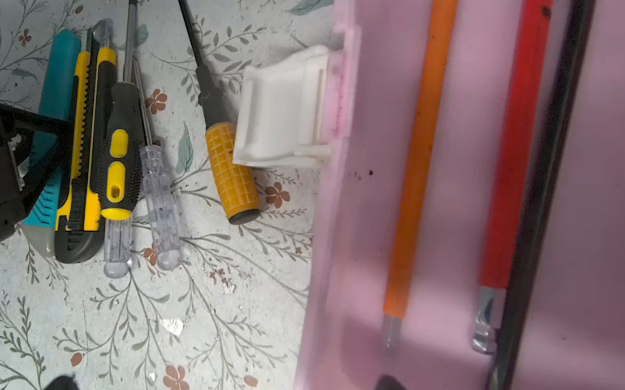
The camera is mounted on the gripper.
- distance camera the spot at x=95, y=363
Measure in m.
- Close to 0.233 m.
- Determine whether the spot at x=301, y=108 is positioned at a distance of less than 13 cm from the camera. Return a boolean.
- false
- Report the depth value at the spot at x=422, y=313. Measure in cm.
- The depth is 20.5 cm.
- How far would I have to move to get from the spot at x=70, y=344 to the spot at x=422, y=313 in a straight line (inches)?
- 8.8 in
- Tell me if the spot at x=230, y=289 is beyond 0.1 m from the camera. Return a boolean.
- true
